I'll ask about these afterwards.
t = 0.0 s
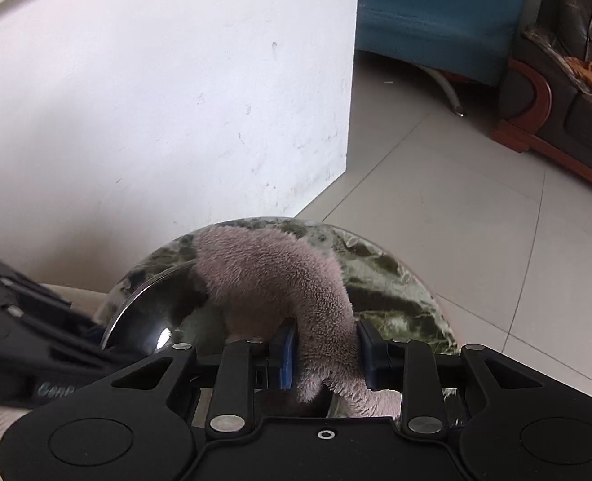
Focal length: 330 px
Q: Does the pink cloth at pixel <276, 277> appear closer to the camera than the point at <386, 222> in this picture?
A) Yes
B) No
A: A
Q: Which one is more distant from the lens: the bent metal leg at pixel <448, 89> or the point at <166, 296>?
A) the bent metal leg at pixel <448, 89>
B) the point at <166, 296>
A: A
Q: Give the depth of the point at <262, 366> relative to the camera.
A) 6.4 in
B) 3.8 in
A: B
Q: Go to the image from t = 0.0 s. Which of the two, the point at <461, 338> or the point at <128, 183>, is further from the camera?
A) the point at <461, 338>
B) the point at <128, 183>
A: A
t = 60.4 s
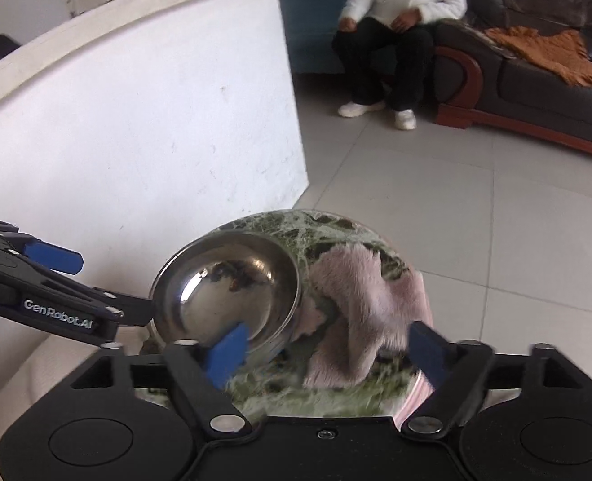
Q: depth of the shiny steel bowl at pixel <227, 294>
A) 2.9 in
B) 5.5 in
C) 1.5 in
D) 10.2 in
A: D
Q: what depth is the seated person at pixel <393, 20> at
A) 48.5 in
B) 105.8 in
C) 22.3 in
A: A
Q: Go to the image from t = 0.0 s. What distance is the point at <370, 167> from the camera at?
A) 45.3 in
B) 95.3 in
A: A
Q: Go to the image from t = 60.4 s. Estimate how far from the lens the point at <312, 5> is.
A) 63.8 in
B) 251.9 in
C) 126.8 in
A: A
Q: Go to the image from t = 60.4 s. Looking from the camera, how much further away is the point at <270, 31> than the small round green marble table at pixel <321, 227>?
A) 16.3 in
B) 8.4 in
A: A
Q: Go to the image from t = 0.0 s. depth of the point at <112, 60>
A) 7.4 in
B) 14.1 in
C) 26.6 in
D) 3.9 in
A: B
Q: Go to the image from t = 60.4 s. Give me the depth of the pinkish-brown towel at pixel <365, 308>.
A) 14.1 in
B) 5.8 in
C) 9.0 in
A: C
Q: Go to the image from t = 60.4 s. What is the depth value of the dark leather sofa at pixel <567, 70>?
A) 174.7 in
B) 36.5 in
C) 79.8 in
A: B
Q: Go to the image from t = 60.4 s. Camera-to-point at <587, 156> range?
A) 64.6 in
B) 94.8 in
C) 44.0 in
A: C
